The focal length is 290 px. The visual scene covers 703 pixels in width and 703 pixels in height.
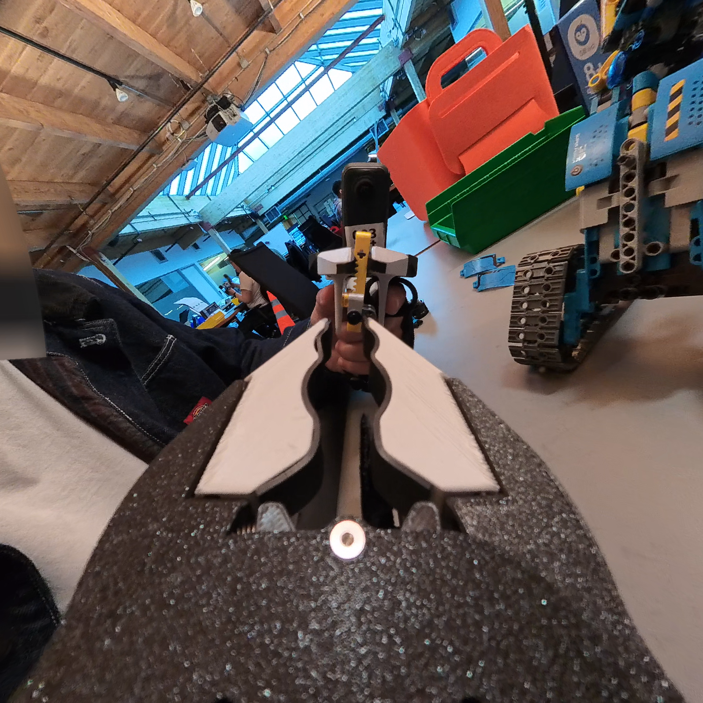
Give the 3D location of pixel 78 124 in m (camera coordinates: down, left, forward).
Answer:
(-2.577, 3.106, 3.351)

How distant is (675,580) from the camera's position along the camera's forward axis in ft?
0.407

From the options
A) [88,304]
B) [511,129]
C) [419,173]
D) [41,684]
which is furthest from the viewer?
[419,173]

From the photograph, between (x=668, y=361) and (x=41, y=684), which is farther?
(x=668, y=361)

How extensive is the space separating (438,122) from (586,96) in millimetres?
285

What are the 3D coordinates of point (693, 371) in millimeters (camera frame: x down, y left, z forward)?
(13, -212, 183)

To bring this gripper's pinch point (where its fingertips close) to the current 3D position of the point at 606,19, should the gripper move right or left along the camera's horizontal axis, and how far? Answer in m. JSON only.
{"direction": "right", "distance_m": 0.157}

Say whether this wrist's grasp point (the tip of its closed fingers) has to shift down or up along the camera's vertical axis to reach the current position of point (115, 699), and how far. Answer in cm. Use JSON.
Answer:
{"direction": "down", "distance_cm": 5.8}

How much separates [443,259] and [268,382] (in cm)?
61.3

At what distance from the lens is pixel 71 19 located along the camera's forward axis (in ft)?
8.491

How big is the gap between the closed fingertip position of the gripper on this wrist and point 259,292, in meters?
3.698

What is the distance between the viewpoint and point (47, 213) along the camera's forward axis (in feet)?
13.735

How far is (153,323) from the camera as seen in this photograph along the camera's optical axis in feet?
1.201

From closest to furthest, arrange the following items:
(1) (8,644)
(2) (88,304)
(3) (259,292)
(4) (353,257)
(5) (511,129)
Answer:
(4) (353,257), (1) (8,644), (2) (88,304), (5) (511,129), (3) (259,292)

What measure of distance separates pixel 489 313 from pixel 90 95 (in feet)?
16.935

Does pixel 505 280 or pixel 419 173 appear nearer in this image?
pixel 505 280

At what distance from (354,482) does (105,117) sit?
5556mm

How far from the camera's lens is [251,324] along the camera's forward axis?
3.584 metres

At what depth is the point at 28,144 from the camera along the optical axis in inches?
126.23

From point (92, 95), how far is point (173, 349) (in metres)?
4.991

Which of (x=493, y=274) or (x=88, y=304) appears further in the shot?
(x=493, y=274)

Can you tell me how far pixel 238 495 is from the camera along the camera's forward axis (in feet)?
0.205

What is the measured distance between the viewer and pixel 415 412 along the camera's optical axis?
0.271 feet

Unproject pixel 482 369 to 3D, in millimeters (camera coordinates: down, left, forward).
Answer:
(18, -130, 293)

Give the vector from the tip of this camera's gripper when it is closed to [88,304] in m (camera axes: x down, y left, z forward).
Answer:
(-0.033, 0.271, 0.152)

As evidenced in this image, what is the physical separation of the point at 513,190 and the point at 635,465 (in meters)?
0.472

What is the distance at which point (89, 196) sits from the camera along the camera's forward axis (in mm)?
4404
